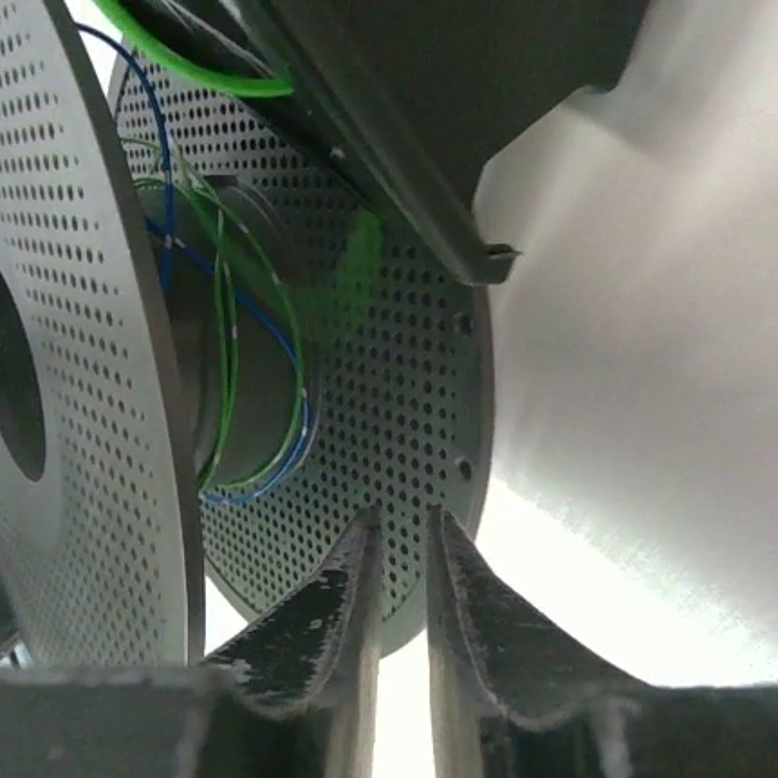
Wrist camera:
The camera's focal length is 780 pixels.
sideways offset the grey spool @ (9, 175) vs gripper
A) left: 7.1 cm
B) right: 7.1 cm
A

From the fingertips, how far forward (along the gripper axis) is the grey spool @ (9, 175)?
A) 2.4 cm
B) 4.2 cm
B

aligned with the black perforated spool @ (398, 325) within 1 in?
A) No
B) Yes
B

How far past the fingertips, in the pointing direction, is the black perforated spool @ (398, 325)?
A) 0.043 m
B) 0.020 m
A

